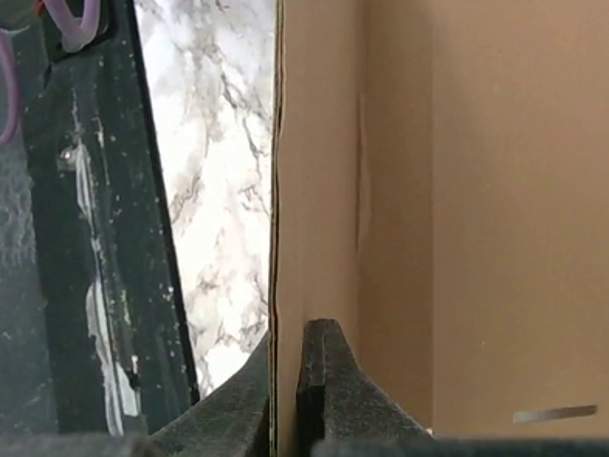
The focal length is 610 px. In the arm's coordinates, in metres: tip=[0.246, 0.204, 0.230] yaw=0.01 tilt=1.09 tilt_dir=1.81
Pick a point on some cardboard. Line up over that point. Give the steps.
Cardboard: at (462, 213)
Spot straight below the gripper: (392, 335)
Error right in the image: about 0.025 m
Error up in the image: about 0.044 m
Image right, in the arm's axes = (cos(yaw), sin(yaw)) = (cos(0.01), sin(0.01)) = (1.000, 0.010)
Image up, in the arm's axes = (-sin(yaw), cos(yaw)) = (-0.010, 1.000)
Move = error right * image right + error up * image up = 0.025 * (1.000, 0.010) + 0.044 * (-0.010, 1.000) = (0.025, 0.044) m
New position = tip + move = (0.246, 0.204) + (0.025, 0.044) = (0.271, 0.248) m
Distance to move = sqrt(0.025^2 + 0.044^2) = 0.051 m
Lined up to begin with (within 0.02 m)? 0.051 >= 0.02, so no
